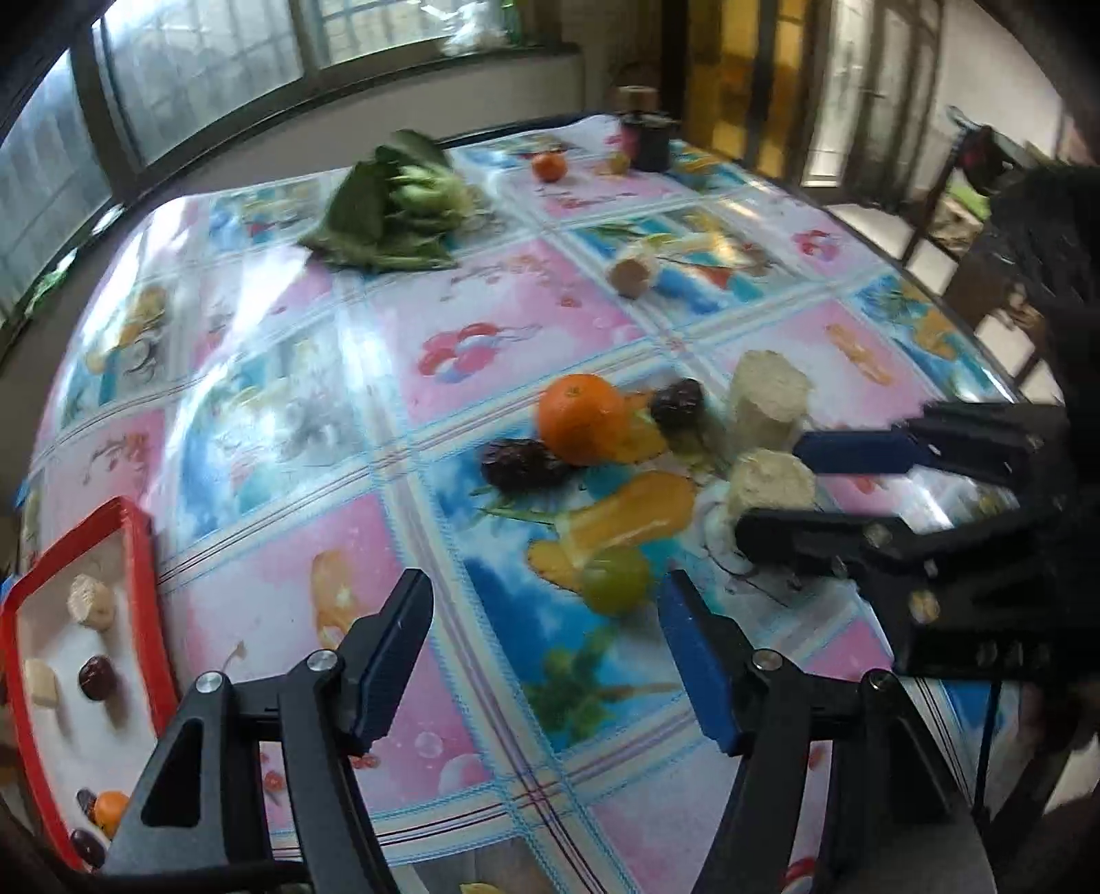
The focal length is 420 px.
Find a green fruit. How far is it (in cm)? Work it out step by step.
Position in the image: (617, 578)
Endpoints: (581, 581), (651, 581)
Span in the image = 651 - 581 = 70 px
Physical span: about 2.4 cm
Distance = focal length * physical span / span in the image = 420 * 2.4 / 70 = 14.4 cm
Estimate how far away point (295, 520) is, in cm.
16.4
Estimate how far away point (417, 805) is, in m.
0.105
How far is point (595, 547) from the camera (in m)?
0.153
